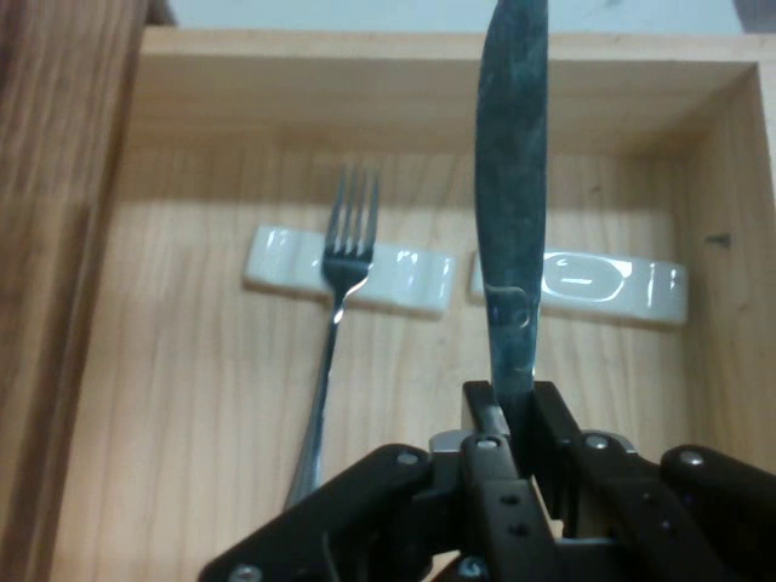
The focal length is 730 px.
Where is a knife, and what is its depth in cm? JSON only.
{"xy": [511, 148], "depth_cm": 16.3}
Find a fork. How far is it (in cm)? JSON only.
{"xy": [348, 247], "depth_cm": 41.8}
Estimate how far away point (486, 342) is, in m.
0.409
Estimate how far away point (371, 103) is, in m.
0.403
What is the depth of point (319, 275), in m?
0.416
